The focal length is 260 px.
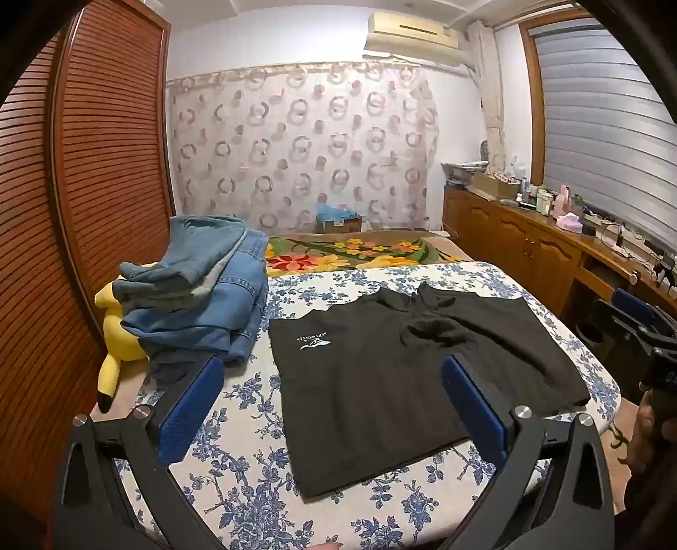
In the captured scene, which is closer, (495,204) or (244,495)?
(244,495)

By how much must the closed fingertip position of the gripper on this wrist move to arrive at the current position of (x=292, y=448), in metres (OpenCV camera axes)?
(-0.037, 0.118, 0.078)

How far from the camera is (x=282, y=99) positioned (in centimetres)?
166.9

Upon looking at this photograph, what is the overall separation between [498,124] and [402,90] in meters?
0.863

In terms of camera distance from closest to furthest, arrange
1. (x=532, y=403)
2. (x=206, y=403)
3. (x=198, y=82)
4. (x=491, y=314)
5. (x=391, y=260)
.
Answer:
(x=206, y=403) < (x=532, y=403) < (x=491, y=314) < (x=391, y=260) < (x=198, y=82)

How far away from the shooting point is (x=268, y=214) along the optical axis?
209.6cm

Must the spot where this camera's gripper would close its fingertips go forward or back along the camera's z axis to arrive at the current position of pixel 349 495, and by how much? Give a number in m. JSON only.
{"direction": "forward", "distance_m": 0.037}

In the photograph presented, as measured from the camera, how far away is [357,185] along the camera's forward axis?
2066mm

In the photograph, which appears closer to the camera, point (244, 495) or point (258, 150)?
point (244, 495)

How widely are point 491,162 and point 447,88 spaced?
801 millimetres

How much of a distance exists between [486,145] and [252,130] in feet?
6.694

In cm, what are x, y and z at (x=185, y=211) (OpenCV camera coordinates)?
(-128.6, -64.0, 198.3)

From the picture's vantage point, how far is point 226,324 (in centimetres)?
27.8

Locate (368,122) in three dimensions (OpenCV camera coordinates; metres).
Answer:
(0.293, -1.318, 1.825)

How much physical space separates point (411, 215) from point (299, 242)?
1214mm

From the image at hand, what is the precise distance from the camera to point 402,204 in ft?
7.080

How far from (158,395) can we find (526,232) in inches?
70.01

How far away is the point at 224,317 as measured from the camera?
0.279 meters

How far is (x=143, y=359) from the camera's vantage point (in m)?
0.555

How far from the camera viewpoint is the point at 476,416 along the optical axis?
7.1 centimetres

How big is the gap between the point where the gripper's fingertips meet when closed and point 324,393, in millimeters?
161

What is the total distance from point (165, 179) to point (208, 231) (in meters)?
0.991

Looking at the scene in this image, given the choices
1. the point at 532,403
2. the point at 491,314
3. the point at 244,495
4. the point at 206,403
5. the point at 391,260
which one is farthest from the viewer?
the point at 391,260

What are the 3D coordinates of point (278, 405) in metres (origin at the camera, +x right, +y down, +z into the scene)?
(-0.058, 0.129, 0.257)

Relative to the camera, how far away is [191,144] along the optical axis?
1722mm

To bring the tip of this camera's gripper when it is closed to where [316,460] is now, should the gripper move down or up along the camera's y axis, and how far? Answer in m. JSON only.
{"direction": "down", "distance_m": 0.122}

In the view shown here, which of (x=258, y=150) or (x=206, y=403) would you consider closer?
(x=206, y=403)
